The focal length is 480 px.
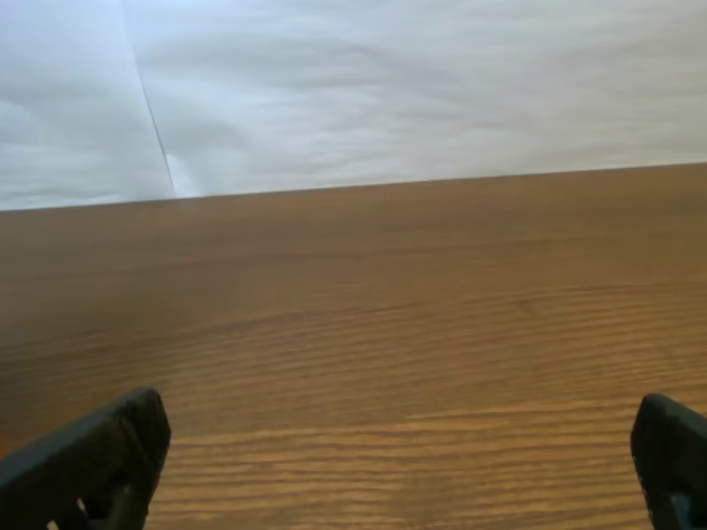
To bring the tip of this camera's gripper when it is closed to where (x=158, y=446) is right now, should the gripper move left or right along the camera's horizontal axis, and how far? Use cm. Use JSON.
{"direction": "left", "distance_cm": 4.9}

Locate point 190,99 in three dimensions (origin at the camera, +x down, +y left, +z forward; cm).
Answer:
(-19.1, 18.5, 57.4)

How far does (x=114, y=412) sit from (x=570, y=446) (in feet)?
0.874

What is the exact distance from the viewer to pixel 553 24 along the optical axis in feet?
1.706

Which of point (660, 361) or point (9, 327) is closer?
point (660, 361)

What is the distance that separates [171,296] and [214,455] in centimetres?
19.3

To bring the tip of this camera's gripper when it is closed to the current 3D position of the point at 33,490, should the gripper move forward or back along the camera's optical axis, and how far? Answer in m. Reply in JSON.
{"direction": "back", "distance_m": 0.028}

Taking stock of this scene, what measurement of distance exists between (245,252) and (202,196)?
170 mm

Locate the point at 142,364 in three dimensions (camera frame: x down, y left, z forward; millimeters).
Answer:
(75, 158, 378)

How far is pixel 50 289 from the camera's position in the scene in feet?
1.573

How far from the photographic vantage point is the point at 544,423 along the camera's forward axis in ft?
0.951

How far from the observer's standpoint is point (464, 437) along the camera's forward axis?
0.287 metres

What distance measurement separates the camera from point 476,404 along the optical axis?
30.8 cm

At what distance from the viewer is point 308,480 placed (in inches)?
10.88

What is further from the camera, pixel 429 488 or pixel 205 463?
pixel 205 463

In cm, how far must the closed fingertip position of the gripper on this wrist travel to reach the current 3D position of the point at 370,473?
20.0

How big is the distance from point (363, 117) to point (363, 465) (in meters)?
0.422

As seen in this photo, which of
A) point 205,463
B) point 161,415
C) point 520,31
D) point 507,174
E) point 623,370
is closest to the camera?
point 161,415

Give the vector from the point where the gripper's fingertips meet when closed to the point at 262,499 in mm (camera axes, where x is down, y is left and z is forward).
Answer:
(100, 60, 172)

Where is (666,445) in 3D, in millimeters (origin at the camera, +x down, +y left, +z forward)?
(32, -56, 80)

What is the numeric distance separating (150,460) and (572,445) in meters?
0.256

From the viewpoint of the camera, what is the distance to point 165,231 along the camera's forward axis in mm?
560

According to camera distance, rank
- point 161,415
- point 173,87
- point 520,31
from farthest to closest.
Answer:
1. point 173,87
2. point 520,31
3. point 161,415

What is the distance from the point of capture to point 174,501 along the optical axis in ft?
0.902

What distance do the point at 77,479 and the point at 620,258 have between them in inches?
18.44

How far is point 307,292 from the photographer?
1.436ft

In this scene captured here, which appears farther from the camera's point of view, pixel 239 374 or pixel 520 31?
pixel 520 31
